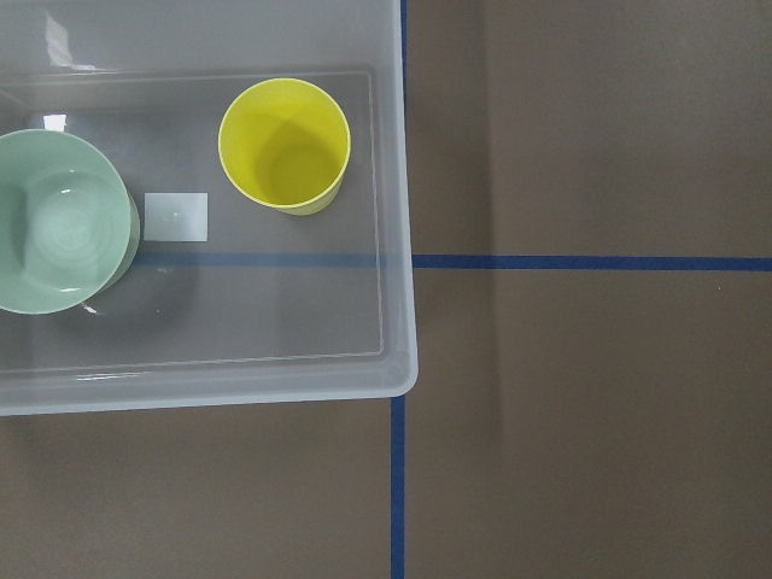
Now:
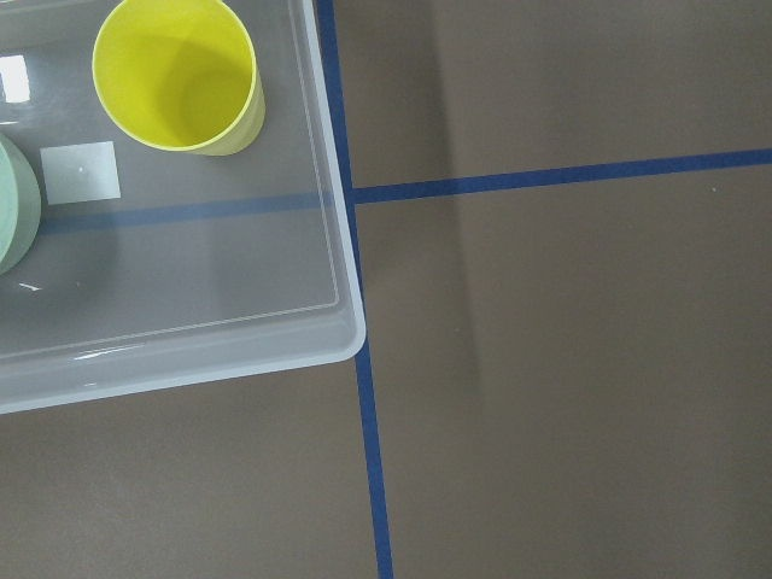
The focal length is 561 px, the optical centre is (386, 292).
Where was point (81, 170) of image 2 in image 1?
[176, 215]
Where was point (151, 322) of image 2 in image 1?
[216, 351]
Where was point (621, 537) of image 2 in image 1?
out of view
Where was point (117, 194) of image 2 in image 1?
[204, 238]
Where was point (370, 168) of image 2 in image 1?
[421, 238]
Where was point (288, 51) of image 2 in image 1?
[365, 136]
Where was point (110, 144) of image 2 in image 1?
[205, 195]
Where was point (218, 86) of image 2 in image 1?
[303, 158]
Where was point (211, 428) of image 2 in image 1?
[255, 454]
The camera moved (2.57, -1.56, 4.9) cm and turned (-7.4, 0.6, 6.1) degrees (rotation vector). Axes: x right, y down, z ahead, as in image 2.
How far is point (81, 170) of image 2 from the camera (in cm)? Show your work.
Same point in image 1: (176, 215)
Lens distortion: small
With the camera's turn undone = (176, 215) rotated by (7.4, -0.6, -6.1) degrees = (153, 163)
Shift in x = 153 − 81 = 72 px
Pixels from centre = 153 − 386 = -233 px
Depth = (focal length × move right − pixels from centre × move ahead) ÷ shift = (561 × 2.57 − (-233) × 4.9) ÷ 72 = (1441.77 − (-1141.7)) ÷ 72 = 2583.47 ÷ 72 = 35.9 cm
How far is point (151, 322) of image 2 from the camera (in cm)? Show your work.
Same point in image 1: (216, 351)
Lens distortion: small
With the camera's turn undone = (216, 351) rotated by (7.4, -0.6, -6.1) degrees = (214, 296)
Shift in x = 214 − 151 = 63 px
Pixels from centre = 214 − 386 = -172 px
Depth = (focal length × move right − pixels from centre × move ahead) ÷ shift = (561 × 2.57 − (-172) × 4.9) ÷ 63 = (1441.77 − (-842.8)) ÷ 63 = 2284.57 ÷ 63 = 36.3 cm
